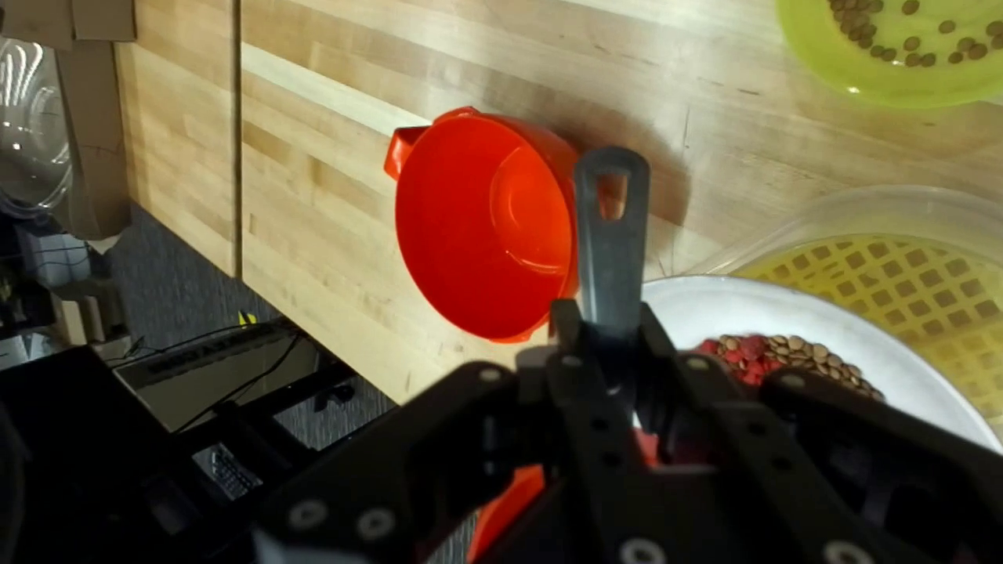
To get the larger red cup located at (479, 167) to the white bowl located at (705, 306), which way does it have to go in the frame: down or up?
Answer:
down
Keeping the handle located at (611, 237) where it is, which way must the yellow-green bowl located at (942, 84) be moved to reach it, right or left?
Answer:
left
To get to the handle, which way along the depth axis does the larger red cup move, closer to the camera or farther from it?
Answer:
closer
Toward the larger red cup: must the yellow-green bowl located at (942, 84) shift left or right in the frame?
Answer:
left
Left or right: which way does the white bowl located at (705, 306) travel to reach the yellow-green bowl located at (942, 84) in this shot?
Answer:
right
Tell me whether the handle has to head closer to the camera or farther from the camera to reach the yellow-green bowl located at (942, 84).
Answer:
farther
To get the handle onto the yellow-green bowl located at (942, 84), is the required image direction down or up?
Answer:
up
